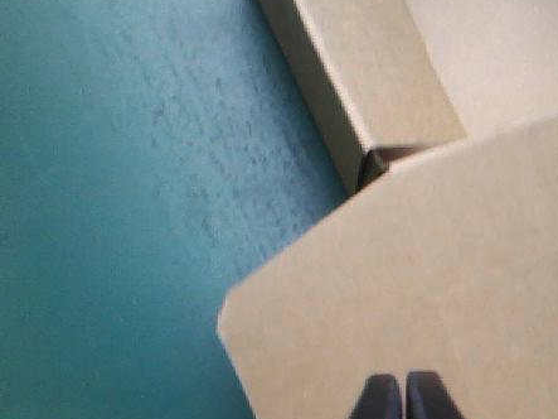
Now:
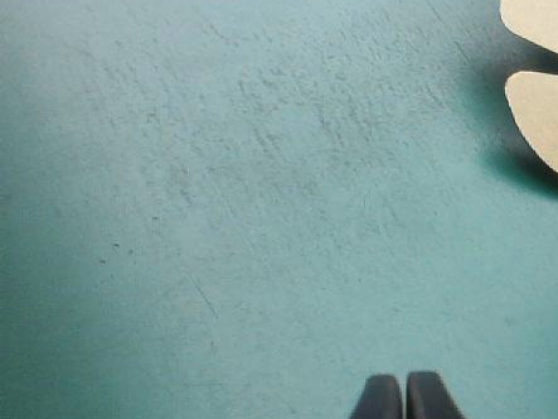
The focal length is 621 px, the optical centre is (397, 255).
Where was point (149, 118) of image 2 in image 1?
[154, 116]
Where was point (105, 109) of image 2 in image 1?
[99, 103]
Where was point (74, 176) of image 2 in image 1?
[75, 206]
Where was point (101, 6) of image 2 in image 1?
out of view
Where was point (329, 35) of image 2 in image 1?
out of view
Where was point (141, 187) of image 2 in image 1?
[154, 221]
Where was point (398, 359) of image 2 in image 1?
out of view
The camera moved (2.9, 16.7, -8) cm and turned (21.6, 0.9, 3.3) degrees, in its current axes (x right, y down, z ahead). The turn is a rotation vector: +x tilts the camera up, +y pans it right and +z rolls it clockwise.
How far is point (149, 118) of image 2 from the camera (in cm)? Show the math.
Match in image 1: (154, 116)
Lens distortion: small
Corrected for the turn = (154, 116) rotated by (-21.6, -0.9, -3.3) degrees = (144, 367)
Shift in y = 367 - 118 = 249 px
Pixels from centre = 367 - 255 = 112 px
Depth = (focal length × move down - pixels from centre × move ahead) / shift = (621 × 16.7 - 112 × (-8)) / 249 = (10370.7 - (-896)) / 249 = 11266.7 / 249 = 45.2 cm
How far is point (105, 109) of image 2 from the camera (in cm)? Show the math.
Match in image 1: (99, 103)
Lens distortion: small
Corrected for the turn = (99, 103) rotated by (-21.6, -0.9, -3.3) degrees = (90, 358)
Shift in y = 358 - 109 = 249 px
Pixels from centre = 358 - 255 = 103 px
Depth = (focal length × move down - pixels from centre × move ahead) / shift = (621 × 16.7 - 103 × (-8)) / 249 = (10370.7 - (-824)) / 249 = 11194.7 / 249 = 45.0 cm
